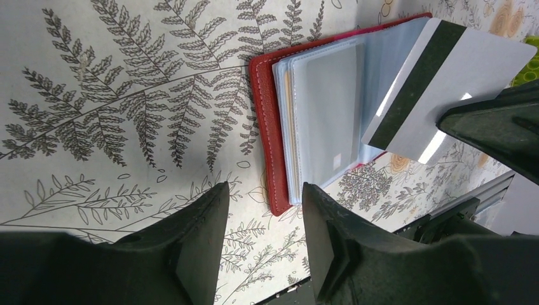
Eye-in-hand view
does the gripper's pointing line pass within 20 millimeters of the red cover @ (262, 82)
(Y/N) N.
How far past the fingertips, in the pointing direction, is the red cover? 36 millimeters.
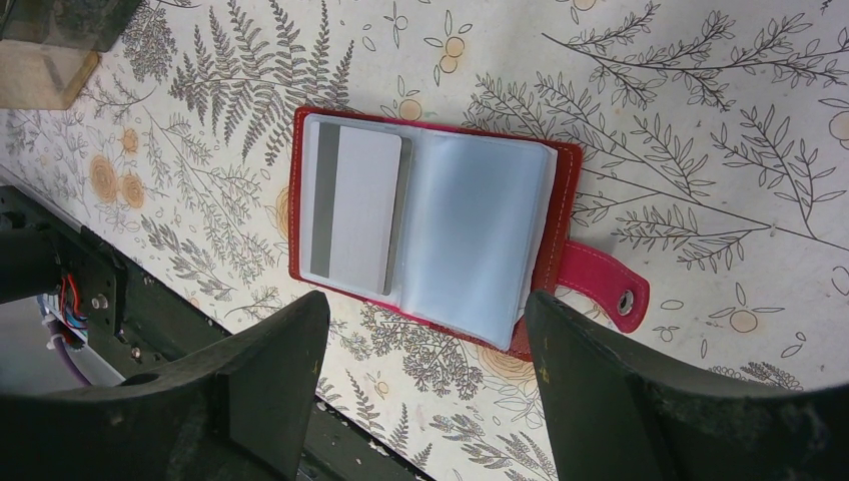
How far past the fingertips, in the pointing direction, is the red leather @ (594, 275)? 28 millimeters.
